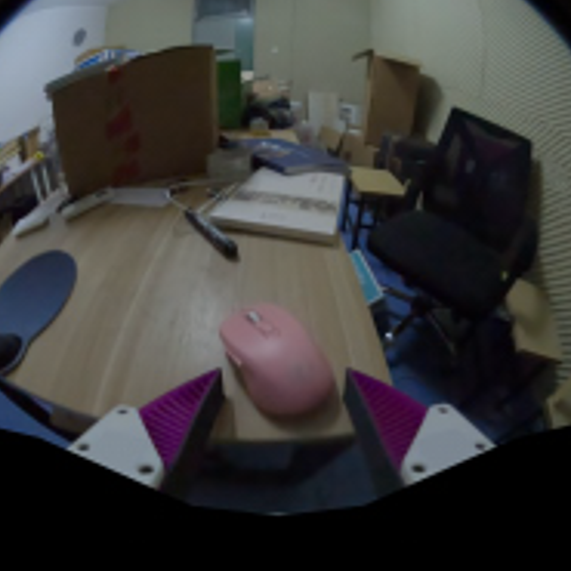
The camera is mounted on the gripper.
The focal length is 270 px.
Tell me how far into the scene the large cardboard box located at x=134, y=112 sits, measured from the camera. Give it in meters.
0.422 meters

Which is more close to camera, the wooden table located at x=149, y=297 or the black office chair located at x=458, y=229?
The wooden table

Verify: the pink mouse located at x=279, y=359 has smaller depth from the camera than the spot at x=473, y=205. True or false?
True

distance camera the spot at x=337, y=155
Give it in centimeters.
246.0 centimeters

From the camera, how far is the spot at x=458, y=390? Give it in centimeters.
91.9 centimeters

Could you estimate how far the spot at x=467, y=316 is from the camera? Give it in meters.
0.662 meters

